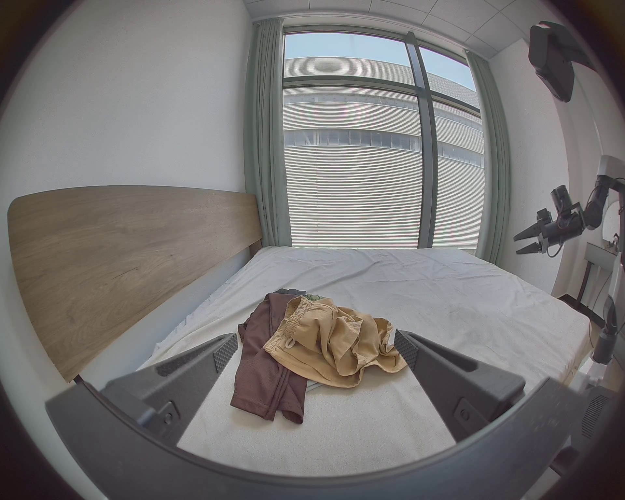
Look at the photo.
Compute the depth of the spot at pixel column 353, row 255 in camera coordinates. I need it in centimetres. approx. 127.0 cm
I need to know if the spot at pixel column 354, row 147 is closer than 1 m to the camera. no
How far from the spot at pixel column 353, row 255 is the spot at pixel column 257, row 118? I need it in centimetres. approx. 139.2 cm
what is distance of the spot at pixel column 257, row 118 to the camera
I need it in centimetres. approx. 116.7 cm
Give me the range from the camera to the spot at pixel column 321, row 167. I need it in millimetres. approx. 1423 mm
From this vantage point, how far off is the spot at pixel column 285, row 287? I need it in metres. approx. 0.787 m
